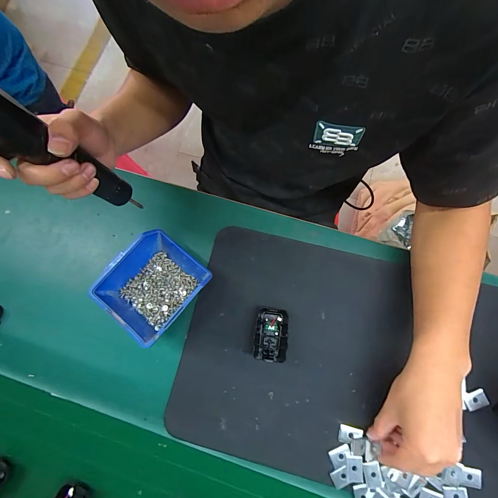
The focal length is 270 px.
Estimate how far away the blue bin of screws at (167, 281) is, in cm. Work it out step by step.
Opposite edges: (182, 248), (117, 321)
True size: about 13.6 cm
Size in pixels = sqrt((182 - 117)^2 + (321 - 248)^2) = 98 px
Depth = focal length * true size / size in pixels = 270 * 13.6 / 98 = 37.5 cm
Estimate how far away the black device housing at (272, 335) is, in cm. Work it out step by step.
Opposite edges: (274, 308), (269, 362)
True size: about 7.3 cm
Size in pixels = sqrt((274 - 269)^2 + (362 - 308)^2) = 54 px
Depth = focal length * true size / size in pixels = 270 * 7.3 / 54 = 36.5 cm
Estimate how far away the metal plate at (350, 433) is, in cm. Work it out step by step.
Opposite edges: (338, 433), (363, 433)
True size: about 3.3 cm
Size in pixels = 363 - 338 = 25 px
Depth = focal length * true size / size in pixels = 270 * 3.3 / 25 = 35.6 cm
